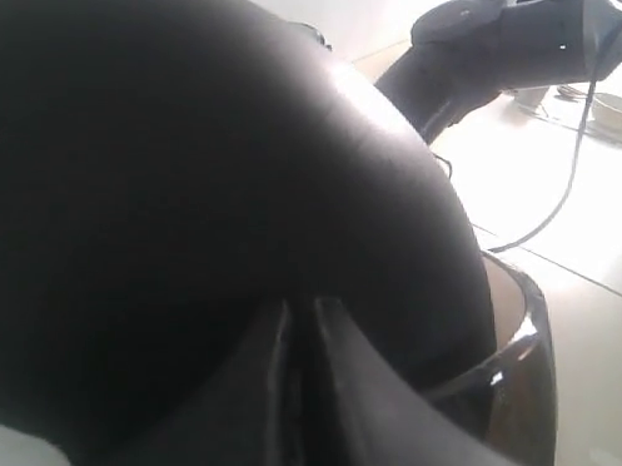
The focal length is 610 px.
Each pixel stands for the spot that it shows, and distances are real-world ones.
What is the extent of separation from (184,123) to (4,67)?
0.112 ft

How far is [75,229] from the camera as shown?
112 millimetres

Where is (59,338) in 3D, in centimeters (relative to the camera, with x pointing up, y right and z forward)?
(-1.9, -4.5, 11.1)

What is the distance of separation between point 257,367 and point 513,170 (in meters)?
1.018

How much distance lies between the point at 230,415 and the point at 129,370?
0.046 m

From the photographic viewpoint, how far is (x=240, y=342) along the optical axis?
0.096 meters

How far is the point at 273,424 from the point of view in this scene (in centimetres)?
7.4

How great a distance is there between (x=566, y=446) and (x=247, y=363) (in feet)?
1.905

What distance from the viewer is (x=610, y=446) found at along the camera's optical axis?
597mm

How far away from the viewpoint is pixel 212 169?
0.120 metres

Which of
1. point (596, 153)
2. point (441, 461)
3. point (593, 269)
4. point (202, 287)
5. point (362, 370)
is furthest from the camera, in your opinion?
point (596, 153)

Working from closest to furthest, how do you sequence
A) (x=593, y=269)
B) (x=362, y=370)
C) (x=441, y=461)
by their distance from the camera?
(x=441, y=461)
(x=362, y=370)
(x=593, y=269)

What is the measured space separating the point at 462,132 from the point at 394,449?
3.666ft

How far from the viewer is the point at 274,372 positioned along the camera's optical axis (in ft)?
0.288

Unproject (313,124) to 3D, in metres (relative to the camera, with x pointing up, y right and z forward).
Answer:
(0.023, 0.001, 0.131)

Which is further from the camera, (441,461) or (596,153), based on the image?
(596,153)

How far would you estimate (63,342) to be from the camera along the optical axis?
0.363 ft

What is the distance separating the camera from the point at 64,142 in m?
0.113

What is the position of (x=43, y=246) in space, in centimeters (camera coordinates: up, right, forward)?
(-0.2, -4.8, 11.0)

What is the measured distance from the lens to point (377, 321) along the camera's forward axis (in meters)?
0.130

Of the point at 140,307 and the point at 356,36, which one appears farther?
the point at 356,36

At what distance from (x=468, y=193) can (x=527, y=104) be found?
0.488 meters

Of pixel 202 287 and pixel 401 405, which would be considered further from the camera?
pixel 202 287
